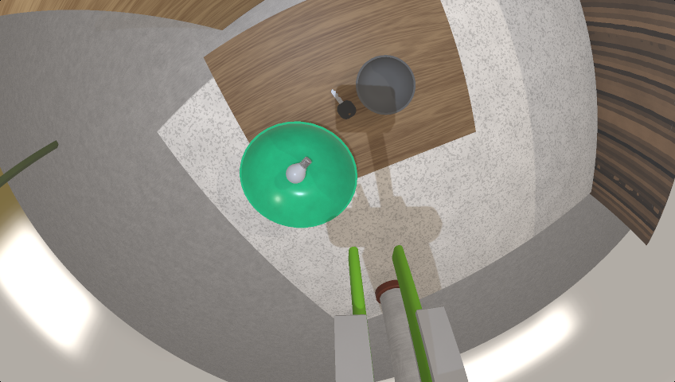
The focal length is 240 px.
Q1. I need to know which of the bowl seen at column 319, row 182 and pixel column 282, row 71 is farther from the camera.
A1. the bowl seen at column 319, row 182

Q2. I need to know which of the key seen at column 344, row 107 and pixel column 265, row 265 is farther from the camera.
A2. pixel column 265, row 265

Q3. I need to know which of pixel column 177, row 190 and pixel column 380, row 65 is farther from the camera.
A3. pixel column 177, row 190

Q4. Tell me how far it is between the bulb seen at column 298, row 171 and the bowl seen at column 319, row 182. A rough figure will do.
A4. 2 inches

Q5. What's the distance from my viewpoint to the bulb seen at column 298, row 171? A rough figure will do.
A5. 15 inches

